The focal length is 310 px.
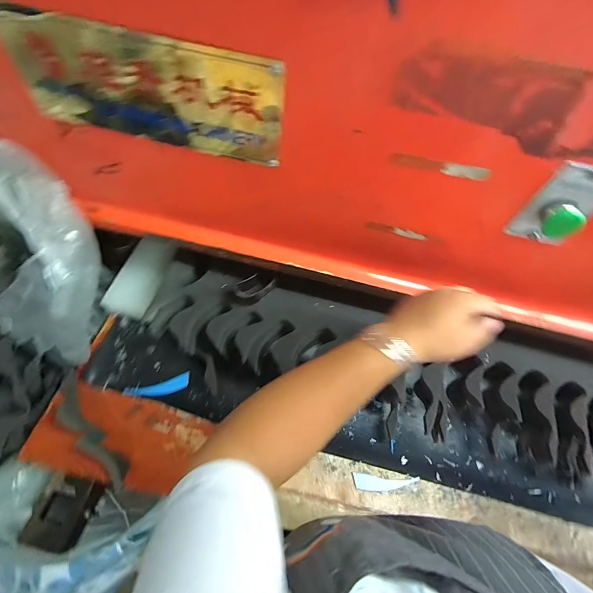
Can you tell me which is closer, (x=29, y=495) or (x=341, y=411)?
(x=341, y=411)

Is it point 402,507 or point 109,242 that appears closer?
point 402,507

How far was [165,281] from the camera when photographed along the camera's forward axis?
53.7 cm

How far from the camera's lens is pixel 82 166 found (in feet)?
1.386

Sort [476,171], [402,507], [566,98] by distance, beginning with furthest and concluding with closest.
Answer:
[402,507] → [476,171] → [566,98]

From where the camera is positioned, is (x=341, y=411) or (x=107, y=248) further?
(x=107, y=248)

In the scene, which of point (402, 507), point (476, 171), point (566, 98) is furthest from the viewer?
point (402, 507)

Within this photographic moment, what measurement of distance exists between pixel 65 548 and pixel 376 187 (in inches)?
24.28

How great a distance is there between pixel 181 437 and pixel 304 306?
10.68 inches

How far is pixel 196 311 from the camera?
50.0 centimetres

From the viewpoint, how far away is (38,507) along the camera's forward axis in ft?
1.409

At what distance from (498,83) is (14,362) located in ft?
2.142

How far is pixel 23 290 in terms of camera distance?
0.391 m

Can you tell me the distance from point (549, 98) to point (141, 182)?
1.438 feet

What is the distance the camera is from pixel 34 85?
0.329m

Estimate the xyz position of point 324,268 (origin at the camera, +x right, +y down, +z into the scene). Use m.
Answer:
(0.042, -0.042, 0.457)

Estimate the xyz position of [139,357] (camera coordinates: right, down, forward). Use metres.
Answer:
(-0.271, 0.106, 0.537)

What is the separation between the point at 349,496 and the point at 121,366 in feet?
1.353

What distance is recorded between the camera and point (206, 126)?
0.330 metres

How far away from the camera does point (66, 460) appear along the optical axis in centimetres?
43.6

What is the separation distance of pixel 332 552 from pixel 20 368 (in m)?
0.491

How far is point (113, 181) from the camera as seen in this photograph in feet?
1.389

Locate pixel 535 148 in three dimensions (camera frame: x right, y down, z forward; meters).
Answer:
(0.211, -0.131, 0.274)
